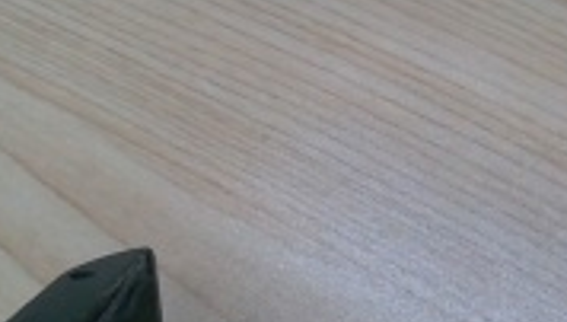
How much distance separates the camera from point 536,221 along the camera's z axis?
0.355 feet

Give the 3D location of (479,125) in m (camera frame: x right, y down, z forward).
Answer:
(0.035, -0.006, 0.120)

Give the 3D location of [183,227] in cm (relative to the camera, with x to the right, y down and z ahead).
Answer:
(-1.6, 1.1, 11.6)

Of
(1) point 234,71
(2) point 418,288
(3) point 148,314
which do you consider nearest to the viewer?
(3) point 148,314

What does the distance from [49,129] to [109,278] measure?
0.193 ft

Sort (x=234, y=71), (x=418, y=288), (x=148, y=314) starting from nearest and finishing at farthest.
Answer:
(x=148, y=314), (x=418, y=288), (x=234, y=71)

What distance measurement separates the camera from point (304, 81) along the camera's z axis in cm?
13.1

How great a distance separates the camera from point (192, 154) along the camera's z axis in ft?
0.407

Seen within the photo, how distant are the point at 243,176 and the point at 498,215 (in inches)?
1.70

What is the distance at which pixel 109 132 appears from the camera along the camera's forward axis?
0.129 m

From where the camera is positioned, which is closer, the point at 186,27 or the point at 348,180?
the point at 348,180

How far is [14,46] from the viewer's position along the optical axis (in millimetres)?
144

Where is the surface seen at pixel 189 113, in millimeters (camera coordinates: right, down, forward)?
(-16, -8, 130)

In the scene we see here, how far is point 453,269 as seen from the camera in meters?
0.105

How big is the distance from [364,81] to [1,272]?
69 mm

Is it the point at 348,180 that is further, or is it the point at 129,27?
the point at 129,27

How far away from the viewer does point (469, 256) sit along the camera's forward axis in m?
0.106

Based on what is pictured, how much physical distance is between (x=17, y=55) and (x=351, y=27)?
0.210 ft

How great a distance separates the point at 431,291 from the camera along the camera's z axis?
0.104m

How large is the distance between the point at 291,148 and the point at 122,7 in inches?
1.95

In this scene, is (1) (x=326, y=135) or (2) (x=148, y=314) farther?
(1) (x=326, y=135)

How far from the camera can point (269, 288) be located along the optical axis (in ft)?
0.352

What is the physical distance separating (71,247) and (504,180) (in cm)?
7.2
